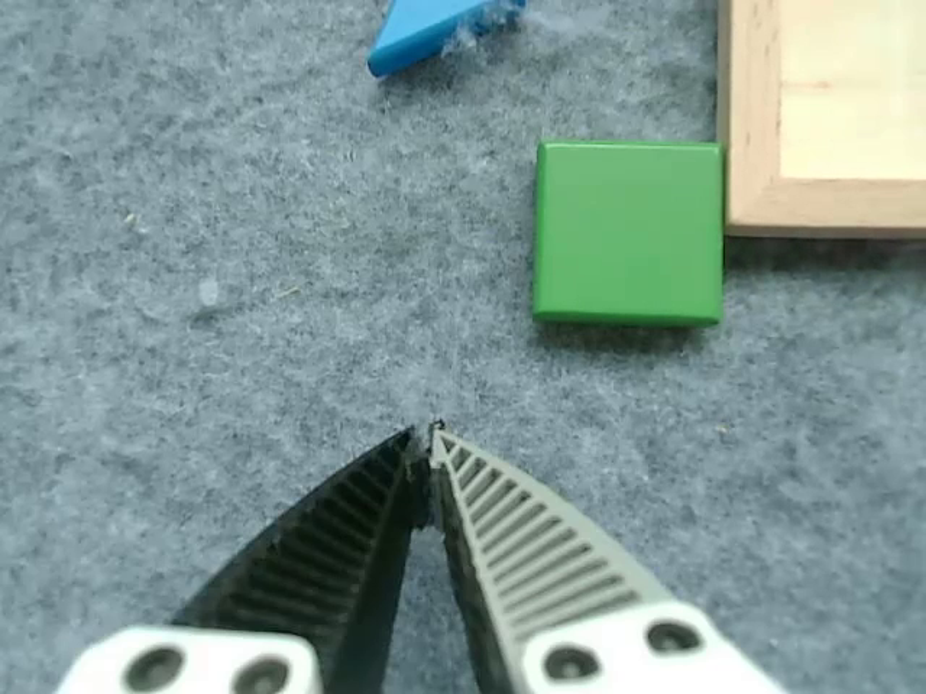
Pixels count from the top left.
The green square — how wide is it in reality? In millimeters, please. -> 35 mm
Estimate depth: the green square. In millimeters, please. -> 124 mm
